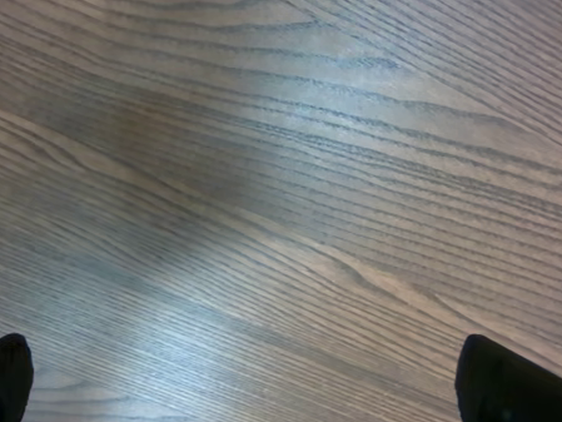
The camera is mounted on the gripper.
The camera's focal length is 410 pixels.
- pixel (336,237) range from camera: 10.9 in
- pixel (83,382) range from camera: 11.0 in
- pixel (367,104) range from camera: 10.0 in
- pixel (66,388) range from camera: 11.0 in
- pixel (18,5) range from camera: 8.3 in
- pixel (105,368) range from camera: 11.0 in
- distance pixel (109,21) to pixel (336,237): 7.5 in
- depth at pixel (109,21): 8.7 in
